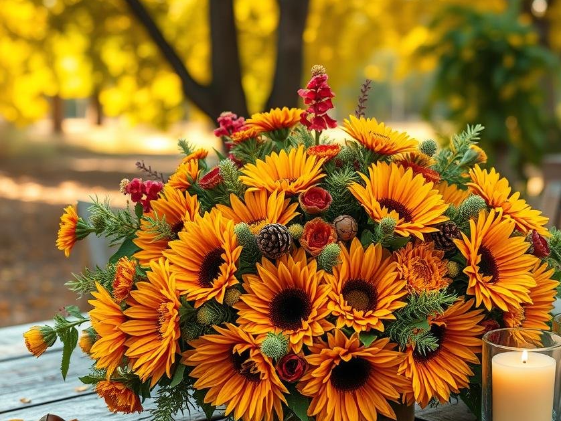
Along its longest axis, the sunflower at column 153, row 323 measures 4.7 inches.
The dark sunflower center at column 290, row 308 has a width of 1.7 inches.
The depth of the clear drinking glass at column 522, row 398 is 46.4 inches.
